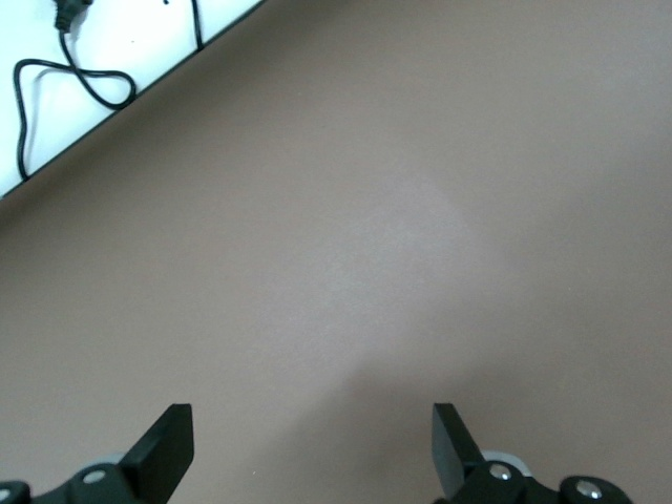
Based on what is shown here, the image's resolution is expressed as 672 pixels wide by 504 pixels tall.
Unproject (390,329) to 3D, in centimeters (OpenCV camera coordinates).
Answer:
(4.3, 6.1, 34.2)

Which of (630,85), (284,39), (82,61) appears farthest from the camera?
(82,61)

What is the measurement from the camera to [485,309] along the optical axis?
33.5 cm

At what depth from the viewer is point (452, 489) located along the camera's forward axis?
120mm

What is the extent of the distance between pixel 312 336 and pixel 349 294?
48 mm

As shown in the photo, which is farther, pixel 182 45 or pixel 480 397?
pixel 182 45

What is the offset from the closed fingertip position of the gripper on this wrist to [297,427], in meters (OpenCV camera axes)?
(-0.024, 0.080, 0.172)

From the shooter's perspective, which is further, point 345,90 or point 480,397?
point 345,90

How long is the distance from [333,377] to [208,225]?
17.9 centimetres

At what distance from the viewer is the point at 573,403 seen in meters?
0.32

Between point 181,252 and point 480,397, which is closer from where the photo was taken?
point 480,397

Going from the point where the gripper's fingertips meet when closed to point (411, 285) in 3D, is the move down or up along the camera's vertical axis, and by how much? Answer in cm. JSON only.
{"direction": "up", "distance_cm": 3.8}

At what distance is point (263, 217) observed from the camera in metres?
0.37

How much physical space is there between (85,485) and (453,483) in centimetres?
10.0

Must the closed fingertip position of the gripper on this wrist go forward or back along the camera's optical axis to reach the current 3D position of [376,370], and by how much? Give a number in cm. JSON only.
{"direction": "forward", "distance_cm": 17.3}

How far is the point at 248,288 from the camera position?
36.3 cm

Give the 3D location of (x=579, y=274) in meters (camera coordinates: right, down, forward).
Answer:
(0.197, 0.015, 0.331)

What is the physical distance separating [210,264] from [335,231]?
118 mm

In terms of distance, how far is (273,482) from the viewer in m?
0.33

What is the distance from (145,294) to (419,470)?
0.925 feet

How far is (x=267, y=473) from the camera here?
0.33 meters

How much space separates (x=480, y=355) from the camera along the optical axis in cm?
32.9

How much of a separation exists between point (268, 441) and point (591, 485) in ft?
0.94

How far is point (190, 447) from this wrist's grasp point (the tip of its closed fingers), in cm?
4.8

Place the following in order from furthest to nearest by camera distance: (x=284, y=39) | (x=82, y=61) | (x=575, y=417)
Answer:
1. (x=82, y=61)
2. (x=284, y=39)
3. (x=575, y=417)

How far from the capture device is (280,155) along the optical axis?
38.1 centimetres

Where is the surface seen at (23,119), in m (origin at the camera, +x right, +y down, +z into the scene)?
(-0.329, -0.143, 0.420)
